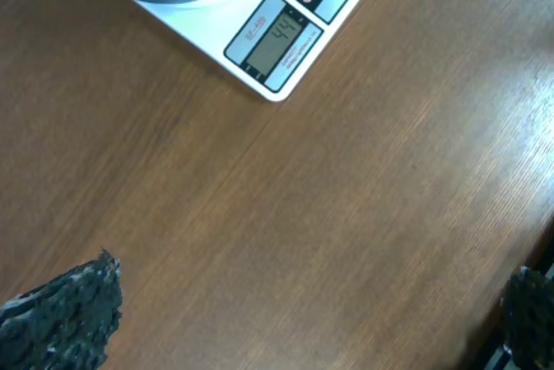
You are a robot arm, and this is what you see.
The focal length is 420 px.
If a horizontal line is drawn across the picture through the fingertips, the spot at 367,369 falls below it.
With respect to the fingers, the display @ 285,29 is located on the left.
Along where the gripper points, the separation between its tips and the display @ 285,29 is 27.9 centimetres.
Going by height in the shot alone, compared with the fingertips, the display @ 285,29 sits higher.
